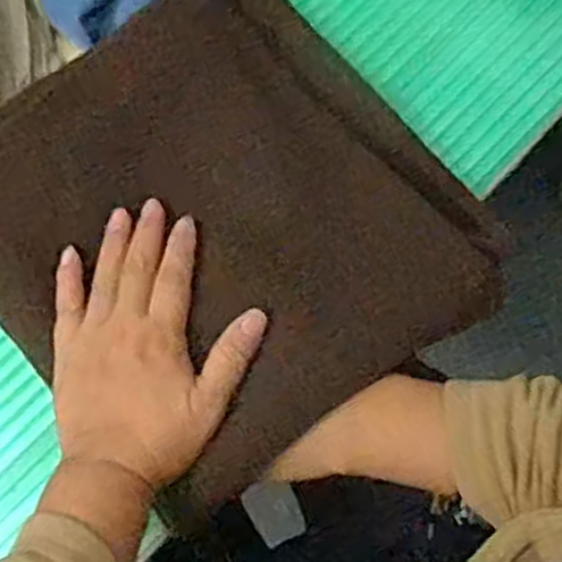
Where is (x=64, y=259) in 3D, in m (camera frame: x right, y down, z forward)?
(-0.126, -0.013, 0.509)

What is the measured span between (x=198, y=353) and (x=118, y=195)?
0.112 metres

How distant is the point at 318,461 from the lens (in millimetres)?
462

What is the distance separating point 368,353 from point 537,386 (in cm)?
9.2

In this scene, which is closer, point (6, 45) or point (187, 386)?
point (187, 386)

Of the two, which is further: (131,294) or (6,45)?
(6,45)

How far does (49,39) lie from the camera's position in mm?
563

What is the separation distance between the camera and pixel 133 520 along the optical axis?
0.425 meters

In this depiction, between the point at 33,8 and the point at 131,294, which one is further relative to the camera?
the point at 33,8

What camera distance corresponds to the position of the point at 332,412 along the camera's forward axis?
0.468 m

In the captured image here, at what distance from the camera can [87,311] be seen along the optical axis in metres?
0.489

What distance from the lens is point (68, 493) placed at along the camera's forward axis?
1.399 ft

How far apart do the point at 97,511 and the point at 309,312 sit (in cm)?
15.5

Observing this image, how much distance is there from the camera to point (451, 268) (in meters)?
0.497

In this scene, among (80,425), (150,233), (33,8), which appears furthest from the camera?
(33,8)

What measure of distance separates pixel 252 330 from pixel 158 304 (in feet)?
0.183

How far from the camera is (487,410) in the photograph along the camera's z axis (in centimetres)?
43.0

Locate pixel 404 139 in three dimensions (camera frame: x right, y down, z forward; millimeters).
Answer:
(78, -89, 543)

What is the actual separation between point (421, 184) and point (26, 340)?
9.89 inches

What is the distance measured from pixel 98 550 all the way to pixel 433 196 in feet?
0.903

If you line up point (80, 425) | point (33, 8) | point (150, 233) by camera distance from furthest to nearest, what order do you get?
1. point (33, 8)
2. point (150, 233)
3. point (80, 425)

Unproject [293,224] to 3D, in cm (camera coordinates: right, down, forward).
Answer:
(0.7, -3.3, 50.7)

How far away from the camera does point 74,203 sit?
517mm
